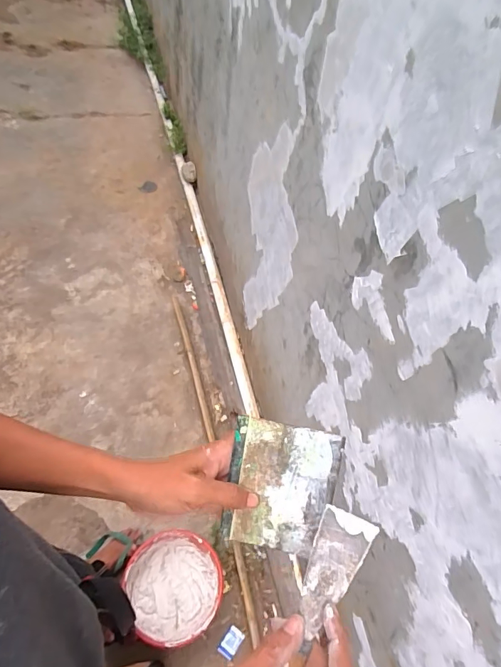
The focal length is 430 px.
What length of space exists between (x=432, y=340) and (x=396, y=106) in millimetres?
318

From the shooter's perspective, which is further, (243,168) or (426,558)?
(243,168)

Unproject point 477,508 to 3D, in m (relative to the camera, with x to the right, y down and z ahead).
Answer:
(0.278, 0.215, 0.528)

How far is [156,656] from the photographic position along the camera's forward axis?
109.2 cm

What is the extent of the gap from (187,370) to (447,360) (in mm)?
1193

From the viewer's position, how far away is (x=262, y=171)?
1.183 m

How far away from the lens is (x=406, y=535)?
69.3cm

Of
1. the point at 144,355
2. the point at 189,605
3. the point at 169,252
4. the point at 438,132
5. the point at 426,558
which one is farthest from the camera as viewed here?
the point at 169,252

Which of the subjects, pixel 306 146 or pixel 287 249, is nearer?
pixel 306 146

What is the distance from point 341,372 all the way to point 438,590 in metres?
0.377

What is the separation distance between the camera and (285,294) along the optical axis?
1.080 metres

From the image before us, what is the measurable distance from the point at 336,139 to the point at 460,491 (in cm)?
58.5

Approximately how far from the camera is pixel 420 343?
0.595 metres

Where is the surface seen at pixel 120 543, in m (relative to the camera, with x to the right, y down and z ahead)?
(-0.372, 0.602, 1.233)

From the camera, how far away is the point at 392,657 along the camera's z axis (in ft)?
2.584

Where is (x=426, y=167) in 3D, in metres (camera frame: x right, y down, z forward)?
(0.220, -0.207, 0.537)

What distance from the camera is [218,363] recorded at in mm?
1623

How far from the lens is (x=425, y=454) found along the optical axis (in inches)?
24.39

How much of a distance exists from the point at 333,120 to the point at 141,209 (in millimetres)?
1540

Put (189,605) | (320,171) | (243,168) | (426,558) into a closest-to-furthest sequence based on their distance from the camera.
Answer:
(426,558)
(320,171)
(189,605)
(243,168)

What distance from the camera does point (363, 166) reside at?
67.2 centimetres

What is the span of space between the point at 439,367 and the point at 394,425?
0.158m
